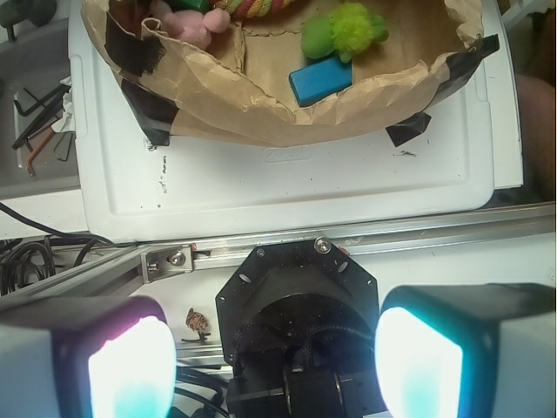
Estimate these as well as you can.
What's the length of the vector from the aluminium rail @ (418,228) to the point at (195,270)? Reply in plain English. The aluminium rail @ (418,228) and the point at (195,270) sit about 23.5 cm from each other.
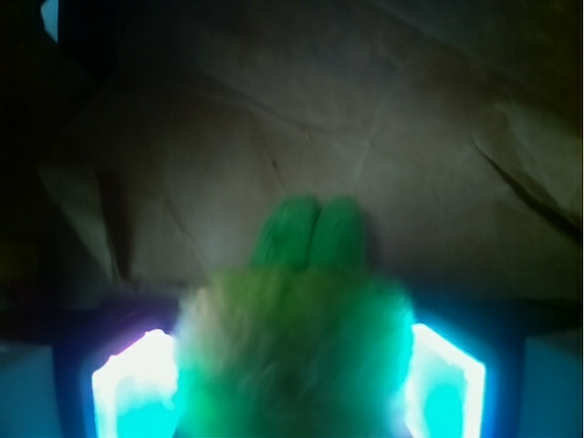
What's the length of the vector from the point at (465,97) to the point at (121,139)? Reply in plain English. The point at (465,97) and the point at (121,139) sit about 9.6 cm from each other.
